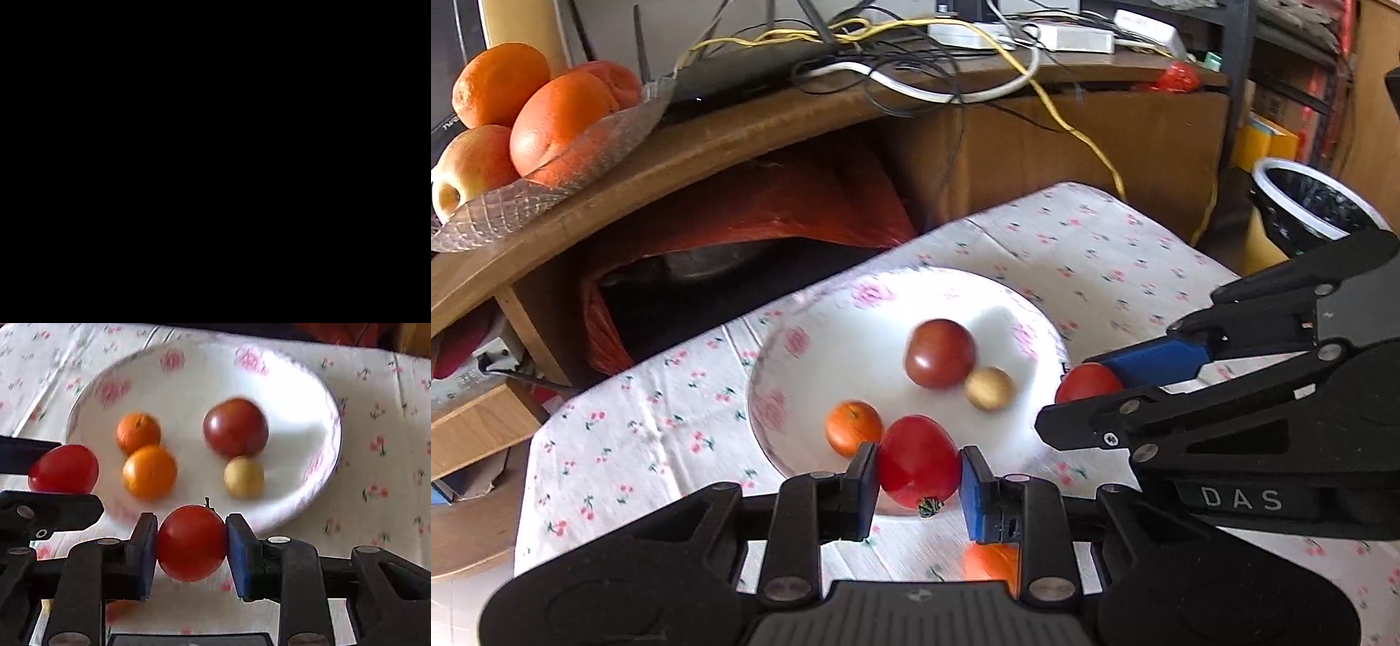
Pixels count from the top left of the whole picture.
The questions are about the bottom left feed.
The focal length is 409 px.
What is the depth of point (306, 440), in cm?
25.8
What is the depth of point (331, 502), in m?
0.243
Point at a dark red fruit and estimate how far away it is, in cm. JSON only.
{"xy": [236, 426], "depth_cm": 24.4}
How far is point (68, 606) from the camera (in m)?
0.068
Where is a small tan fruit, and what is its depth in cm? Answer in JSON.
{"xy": [244, 476], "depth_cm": 23.2}
